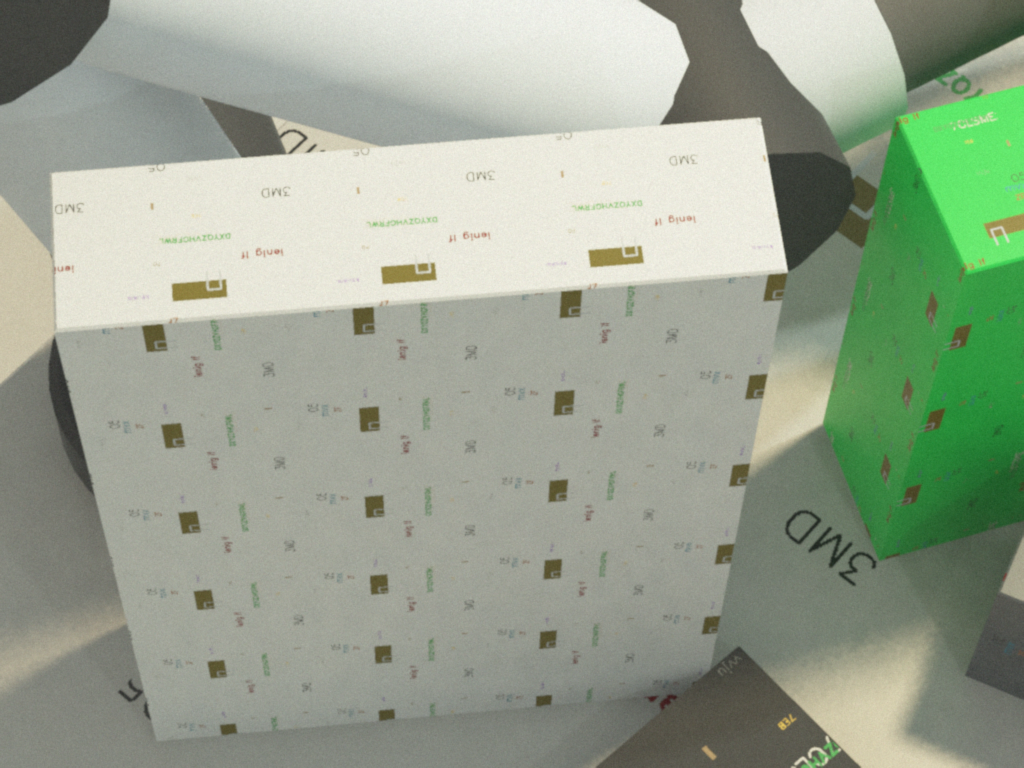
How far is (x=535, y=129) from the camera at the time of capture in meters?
0.877

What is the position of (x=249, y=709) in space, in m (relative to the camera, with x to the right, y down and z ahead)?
(-0.091, 0.113, 0.982)

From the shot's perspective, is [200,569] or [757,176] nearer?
[757,176]

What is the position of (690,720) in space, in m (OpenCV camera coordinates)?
(0.062, 0.117, 0.983)

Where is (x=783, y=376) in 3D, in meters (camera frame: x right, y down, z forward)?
(0.103, -0.003, 1.075)

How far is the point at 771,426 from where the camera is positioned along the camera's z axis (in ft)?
3.491

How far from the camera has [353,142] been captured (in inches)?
44.21

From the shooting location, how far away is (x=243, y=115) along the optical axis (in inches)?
38.19

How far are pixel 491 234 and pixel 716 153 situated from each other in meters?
0.067

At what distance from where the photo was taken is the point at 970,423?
95.6 centimetres

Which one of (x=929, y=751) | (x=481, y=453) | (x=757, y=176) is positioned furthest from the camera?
(x=929, y=751)

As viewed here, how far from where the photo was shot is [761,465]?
1.056 m

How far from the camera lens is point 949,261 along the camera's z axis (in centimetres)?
87.2

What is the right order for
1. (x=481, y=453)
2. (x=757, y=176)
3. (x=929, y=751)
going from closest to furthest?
(x=757, y=176) → (x=481, y=453) → (x=929, y=751)

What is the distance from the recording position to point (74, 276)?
2.472 feet

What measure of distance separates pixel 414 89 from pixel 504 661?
22.2 cm

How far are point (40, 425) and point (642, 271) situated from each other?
37.1 cm

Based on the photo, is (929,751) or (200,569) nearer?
(200,569)

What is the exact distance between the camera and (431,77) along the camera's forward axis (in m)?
0.844

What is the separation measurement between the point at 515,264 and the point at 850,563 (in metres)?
0.321

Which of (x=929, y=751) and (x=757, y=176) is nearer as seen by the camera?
(x=757, y=176)

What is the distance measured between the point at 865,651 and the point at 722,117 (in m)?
0.225

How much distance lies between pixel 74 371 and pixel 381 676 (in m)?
0.240
